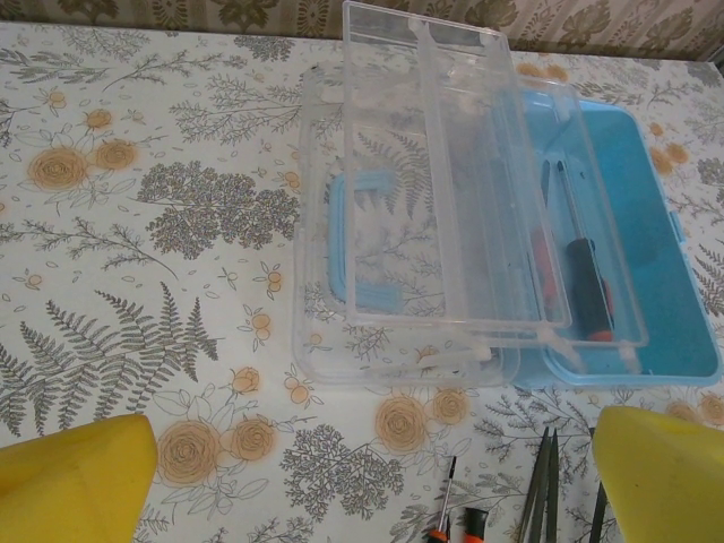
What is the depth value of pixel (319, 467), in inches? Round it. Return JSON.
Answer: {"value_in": 12}
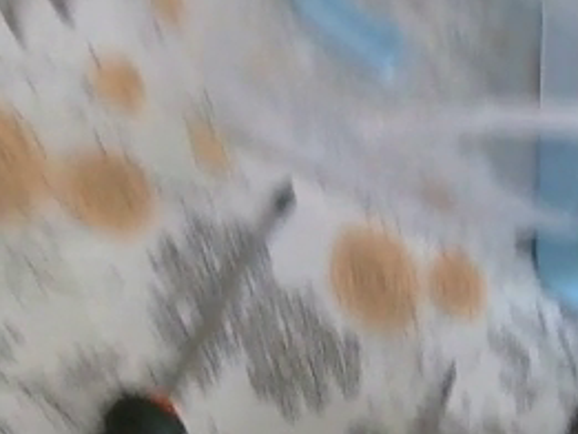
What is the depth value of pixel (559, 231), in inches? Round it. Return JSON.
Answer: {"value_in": 14}
